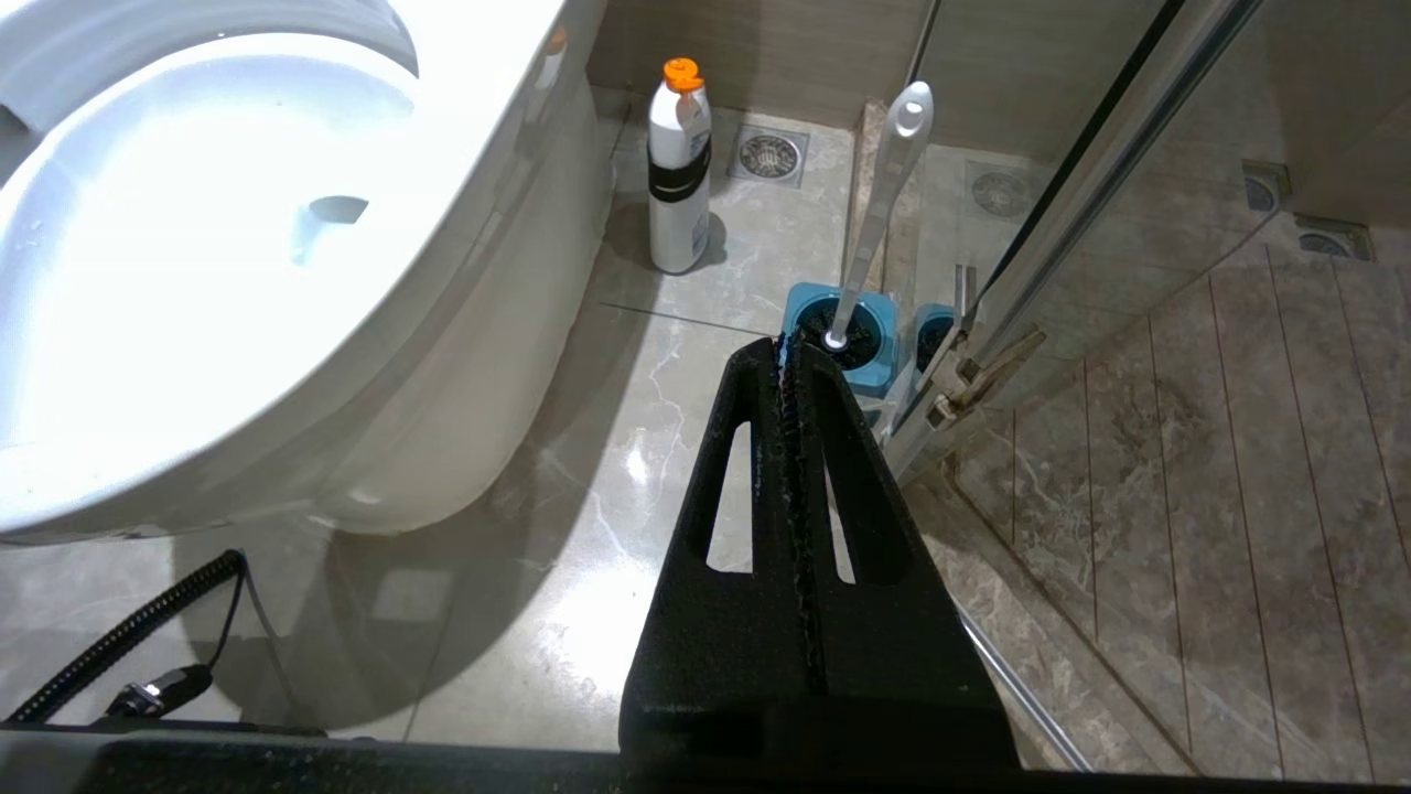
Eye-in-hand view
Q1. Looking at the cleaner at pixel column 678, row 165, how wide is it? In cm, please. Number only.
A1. 6.2

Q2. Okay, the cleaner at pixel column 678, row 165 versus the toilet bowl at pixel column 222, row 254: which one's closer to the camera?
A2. toilet bowl

